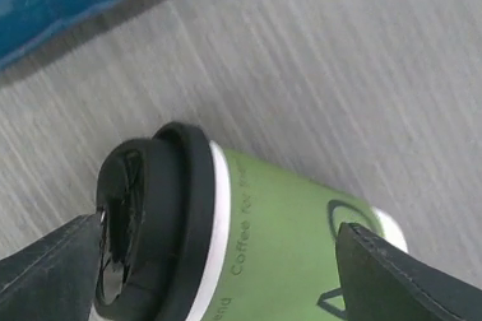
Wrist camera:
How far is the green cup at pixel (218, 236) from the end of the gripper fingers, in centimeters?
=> 3.3 centimeters
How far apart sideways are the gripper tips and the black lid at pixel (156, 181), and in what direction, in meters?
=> left by 0.022 meters
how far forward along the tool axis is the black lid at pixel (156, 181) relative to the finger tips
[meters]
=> 0.031 meters
